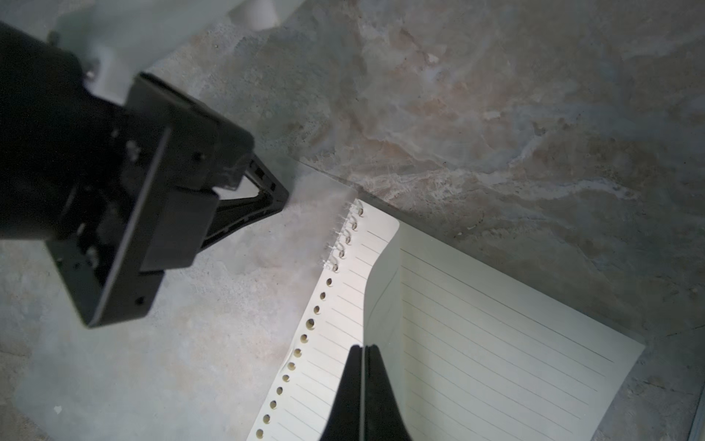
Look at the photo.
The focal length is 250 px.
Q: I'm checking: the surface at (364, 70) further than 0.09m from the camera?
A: yes
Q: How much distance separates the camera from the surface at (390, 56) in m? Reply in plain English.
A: The camera sees the surface at (390, 56) at a depth of 0.173m.
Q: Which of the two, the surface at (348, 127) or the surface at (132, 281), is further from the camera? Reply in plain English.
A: Of the surface at (348, 127) and the surface at (132, 281), the camera is farther from the surface at (348, 127).
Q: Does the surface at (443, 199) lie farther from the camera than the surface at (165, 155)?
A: yes
